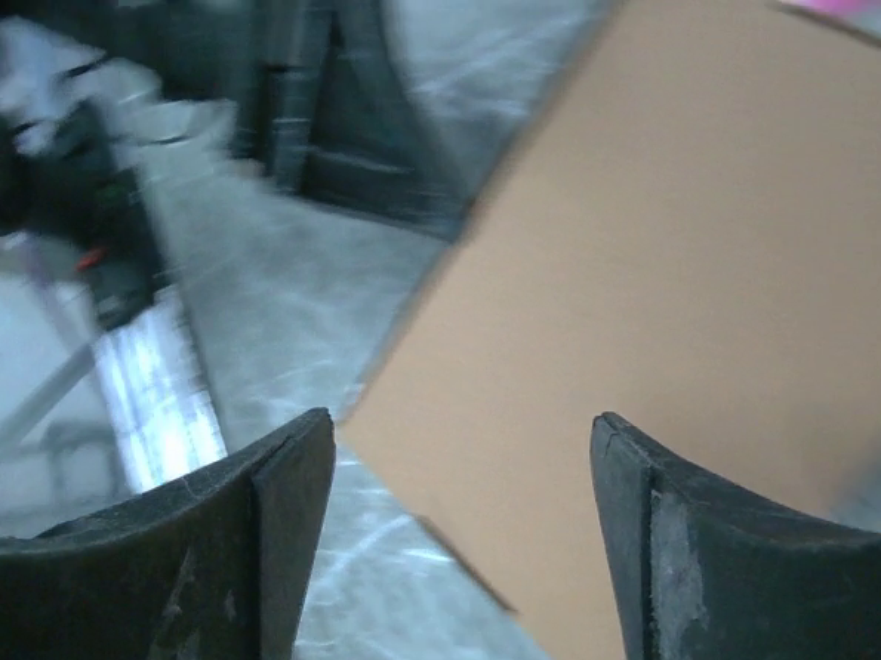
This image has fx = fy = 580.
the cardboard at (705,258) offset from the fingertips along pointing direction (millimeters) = 87
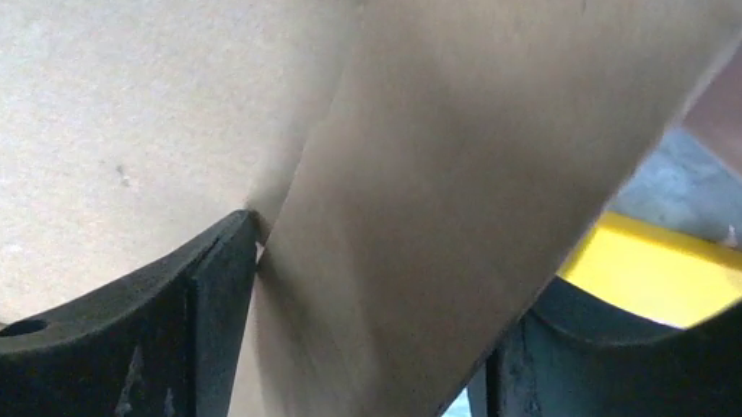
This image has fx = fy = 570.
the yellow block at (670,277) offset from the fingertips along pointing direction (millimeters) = 6
